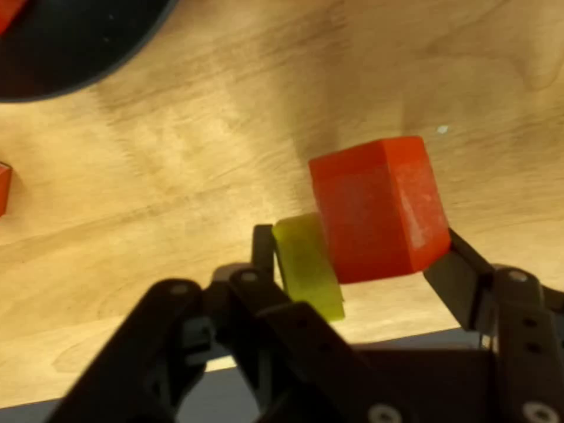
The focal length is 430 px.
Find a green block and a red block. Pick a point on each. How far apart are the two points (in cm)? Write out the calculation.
Green block: pixel (308, 275), depth: about 15.6 cm
Red block: pixel (373, 180), depth: about 14.0 cm
Gap in the image plane: about 3.9 cm
Depth gap = 15.6 - 14.0 = 1.6 cm
Straight-line distance = sqrt(gap in the image plane^2 + depth gap^2) = sqrt(3.9^2 + 1.6^2) = 4.2 cm
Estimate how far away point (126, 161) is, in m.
0.25
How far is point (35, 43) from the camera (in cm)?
19.0
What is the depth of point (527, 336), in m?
0.09
